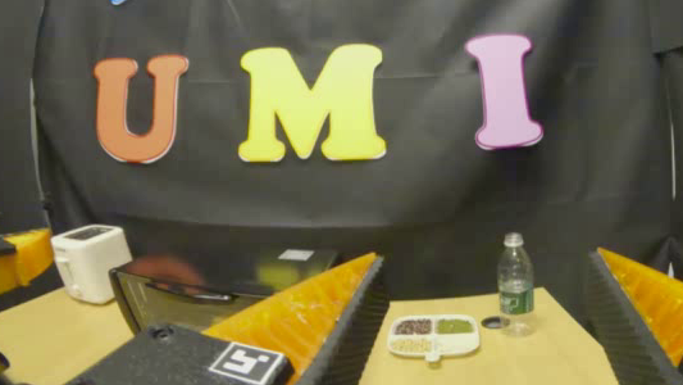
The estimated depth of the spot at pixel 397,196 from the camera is 92.4 centimeters.
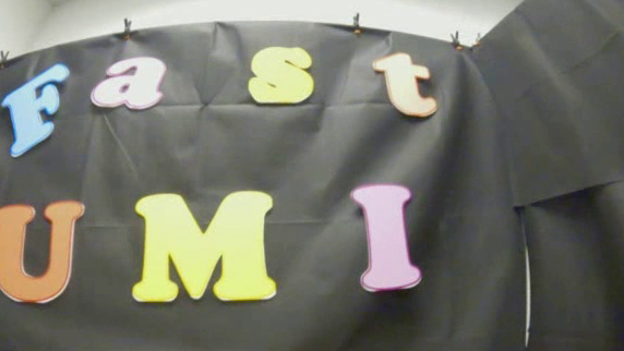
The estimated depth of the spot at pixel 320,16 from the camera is 123.0 centimeters.
